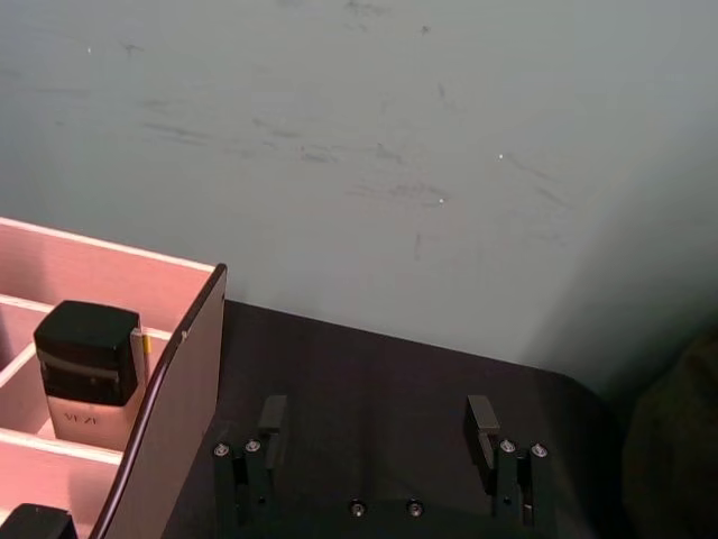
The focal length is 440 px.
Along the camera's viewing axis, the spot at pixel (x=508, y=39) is 33.7 centimeters out.
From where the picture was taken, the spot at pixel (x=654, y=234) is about 42.4 centimeters away.
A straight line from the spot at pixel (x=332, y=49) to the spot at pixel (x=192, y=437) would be 30.3 centimeters long.
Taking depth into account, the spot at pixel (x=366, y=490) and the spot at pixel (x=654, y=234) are 35.8 centimeters apart.
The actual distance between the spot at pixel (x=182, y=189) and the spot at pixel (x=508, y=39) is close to 30.9 centimeters.
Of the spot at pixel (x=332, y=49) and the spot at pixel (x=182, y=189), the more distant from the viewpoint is the spot at pixel (x=182, y=189).
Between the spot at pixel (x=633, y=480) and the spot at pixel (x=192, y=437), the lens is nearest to the spot at pixel (x=192, y=437).
